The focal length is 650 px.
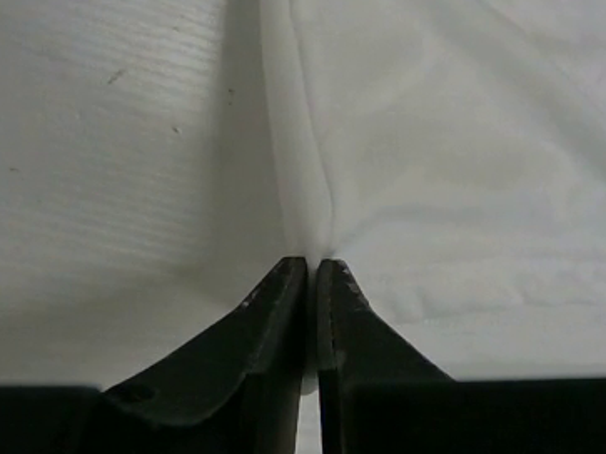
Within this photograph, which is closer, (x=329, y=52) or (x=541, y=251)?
(x=329, y=52)

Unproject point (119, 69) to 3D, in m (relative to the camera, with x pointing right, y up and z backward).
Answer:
(-0.044, 0.038, -0.158)

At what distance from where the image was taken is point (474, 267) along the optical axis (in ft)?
0.702

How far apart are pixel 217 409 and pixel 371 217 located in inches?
5.23

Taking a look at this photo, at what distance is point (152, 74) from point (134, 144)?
18 mm

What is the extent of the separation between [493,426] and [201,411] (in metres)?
0.039

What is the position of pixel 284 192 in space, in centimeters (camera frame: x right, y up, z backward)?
(-0.5, 1.0, -18.1)

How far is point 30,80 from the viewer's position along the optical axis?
149 mm

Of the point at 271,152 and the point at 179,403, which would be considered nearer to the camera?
the point at 179,403

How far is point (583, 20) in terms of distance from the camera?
223 mm

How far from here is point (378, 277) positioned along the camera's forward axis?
0.645 ft

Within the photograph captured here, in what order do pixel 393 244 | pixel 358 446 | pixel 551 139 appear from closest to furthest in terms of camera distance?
1. pixel 358 446
2. pixel 393 244
3. pixel 551 139

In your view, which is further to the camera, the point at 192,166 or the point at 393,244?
the point at 393,244

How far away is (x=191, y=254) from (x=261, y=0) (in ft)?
0.228

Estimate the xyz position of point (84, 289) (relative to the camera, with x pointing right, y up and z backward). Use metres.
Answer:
(-0.053, -0.015, -0.161)

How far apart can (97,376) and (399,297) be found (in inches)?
3.54

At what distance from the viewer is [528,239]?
0.729 feet

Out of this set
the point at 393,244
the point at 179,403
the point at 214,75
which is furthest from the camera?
the point at 393,244

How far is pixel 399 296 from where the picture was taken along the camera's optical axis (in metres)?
0.201

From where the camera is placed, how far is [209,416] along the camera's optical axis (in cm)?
6.0

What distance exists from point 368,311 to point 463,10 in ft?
0.419

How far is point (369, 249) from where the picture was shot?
0.638 feet

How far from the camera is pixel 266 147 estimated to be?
6.96 inches
